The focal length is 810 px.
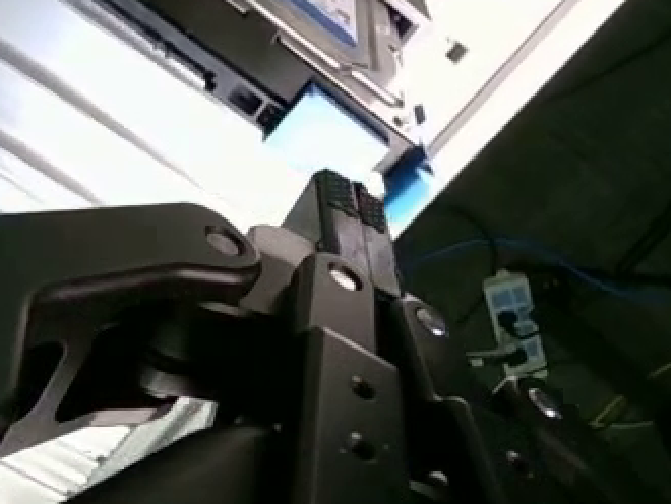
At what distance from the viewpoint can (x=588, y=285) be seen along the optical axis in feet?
4.623

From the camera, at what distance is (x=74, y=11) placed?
345 mm

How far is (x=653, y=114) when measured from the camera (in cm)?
125.4

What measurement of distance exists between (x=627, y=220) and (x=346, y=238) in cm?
128.9

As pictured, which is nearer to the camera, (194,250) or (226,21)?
(194,250)

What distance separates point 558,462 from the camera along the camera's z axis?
111 millimetres

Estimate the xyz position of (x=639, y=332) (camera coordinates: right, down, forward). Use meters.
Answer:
(0.539, 0.144, 1.457)

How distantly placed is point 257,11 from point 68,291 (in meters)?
0.122

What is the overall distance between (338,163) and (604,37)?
109.7cm

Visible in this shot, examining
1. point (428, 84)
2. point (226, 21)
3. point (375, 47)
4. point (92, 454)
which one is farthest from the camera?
point (92, 454)

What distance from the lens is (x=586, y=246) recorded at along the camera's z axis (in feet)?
4.500

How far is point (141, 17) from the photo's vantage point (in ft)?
0.631

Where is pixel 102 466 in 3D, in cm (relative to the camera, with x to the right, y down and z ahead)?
(-14.5, 13.4, 48.7)

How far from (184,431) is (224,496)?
0.408 meters

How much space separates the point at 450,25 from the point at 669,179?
3.511 feet

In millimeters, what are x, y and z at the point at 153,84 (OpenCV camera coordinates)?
(-83, -76, 362)

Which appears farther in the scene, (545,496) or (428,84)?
(428,84)

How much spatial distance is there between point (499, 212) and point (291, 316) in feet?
4.139

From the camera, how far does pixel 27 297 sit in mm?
84

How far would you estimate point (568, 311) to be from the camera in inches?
56.10

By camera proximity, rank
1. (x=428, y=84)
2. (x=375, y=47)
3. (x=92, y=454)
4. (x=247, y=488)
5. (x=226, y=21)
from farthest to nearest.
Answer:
(x=92, y=454) → (x=428, y=84) → (x=375, y=47) → (x=226, y=21) → (x=247, y=488)

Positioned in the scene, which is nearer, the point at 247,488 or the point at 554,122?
the point at 247,488

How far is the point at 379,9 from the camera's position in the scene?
290 mm
